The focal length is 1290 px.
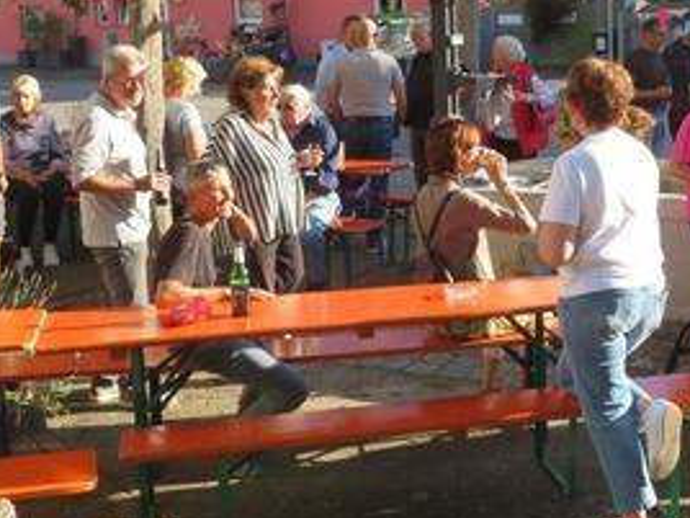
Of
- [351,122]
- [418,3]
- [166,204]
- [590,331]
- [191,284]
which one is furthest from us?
[418,3]

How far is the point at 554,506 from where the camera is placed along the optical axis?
16.2 ft

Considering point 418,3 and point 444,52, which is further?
point 418,3

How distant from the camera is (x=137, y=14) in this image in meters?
8.67

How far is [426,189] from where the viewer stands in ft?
18.0

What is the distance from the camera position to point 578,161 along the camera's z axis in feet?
13.6

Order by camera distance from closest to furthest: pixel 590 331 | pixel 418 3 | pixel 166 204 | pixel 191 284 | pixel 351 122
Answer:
pixel 590 331 → pixel 191 284 → pixel 166 204 → pixel 351 122 → pixel 418 3

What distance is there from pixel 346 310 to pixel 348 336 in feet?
2.90

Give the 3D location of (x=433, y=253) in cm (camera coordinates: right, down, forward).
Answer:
(39, -2, 559)

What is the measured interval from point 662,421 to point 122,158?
9.58 ft

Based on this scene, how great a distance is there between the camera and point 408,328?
18.9 ft

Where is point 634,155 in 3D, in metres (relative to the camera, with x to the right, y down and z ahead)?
(0.97, -0.34, 4.23)

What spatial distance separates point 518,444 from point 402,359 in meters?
1.59

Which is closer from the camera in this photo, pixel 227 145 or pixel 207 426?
pixel 207 426

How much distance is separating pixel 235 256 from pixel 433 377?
195 centimetres

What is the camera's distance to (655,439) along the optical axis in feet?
14.3

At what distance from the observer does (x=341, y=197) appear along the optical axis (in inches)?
386

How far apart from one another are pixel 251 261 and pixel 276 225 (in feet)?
0.67

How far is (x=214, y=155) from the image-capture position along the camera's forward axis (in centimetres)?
589

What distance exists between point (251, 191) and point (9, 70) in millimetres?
38939

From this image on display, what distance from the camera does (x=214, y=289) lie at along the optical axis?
516 centimetres

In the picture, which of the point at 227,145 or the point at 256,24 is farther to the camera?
the point at 256,24

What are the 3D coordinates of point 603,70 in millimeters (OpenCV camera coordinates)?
(848, -618, 4158)
